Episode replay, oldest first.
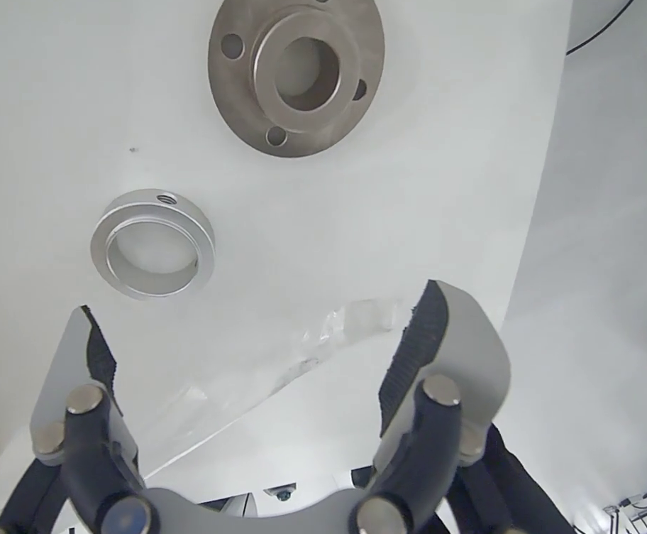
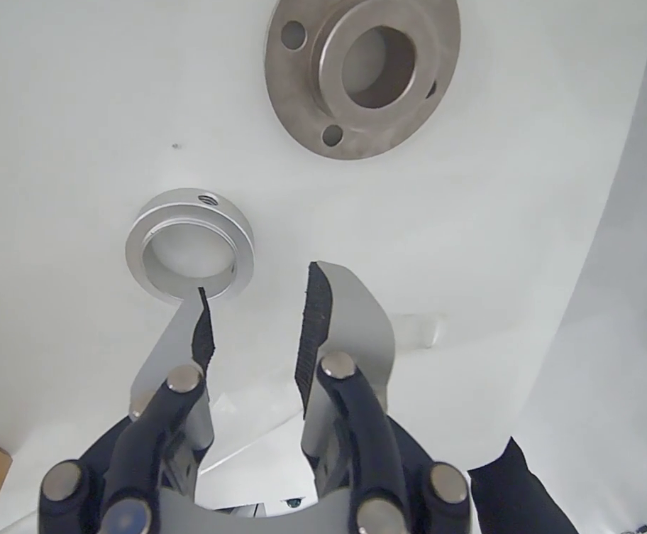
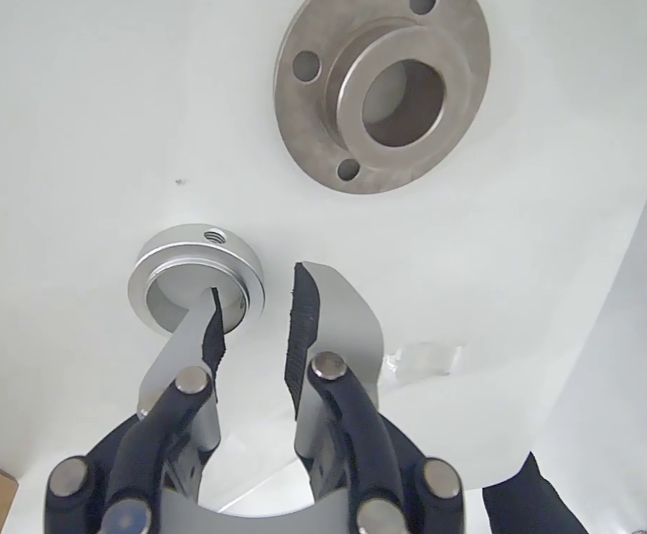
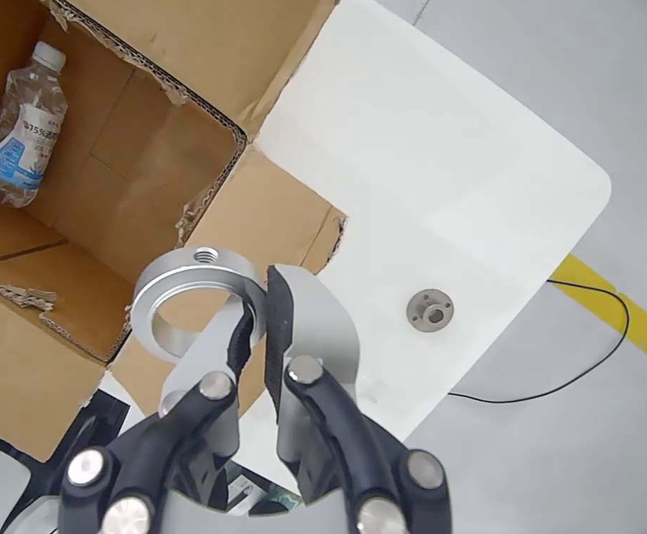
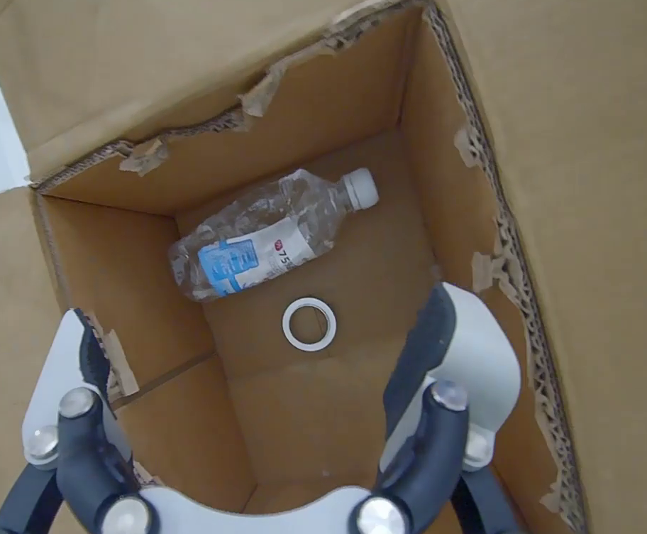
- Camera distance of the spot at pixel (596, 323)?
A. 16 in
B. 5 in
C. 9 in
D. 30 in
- B
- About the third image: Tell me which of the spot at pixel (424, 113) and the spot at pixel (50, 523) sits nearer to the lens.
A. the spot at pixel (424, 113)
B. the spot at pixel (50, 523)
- B
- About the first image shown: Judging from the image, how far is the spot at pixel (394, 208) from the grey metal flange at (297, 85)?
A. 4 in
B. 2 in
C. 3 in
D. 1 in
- C
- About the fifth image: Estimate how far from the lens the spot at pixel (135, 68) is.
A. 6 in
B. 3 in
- A
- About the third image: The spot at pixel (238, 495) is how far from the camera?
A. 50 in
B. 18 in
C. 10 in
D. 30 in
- C
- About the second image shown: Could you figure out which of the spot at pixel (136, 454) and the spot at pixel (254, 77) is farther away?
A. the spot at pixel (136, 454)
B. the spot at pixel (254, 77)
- B
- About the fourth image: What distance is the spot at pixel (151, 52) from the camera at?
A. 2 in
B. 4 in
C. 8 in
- C
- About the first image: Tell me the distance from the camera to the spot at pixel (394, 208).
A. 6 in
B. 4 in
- A
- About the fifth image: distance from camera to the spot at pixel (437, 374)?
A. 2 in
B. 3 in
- B
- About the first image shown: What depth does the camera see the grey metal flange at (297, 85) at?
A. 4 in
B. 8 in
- A
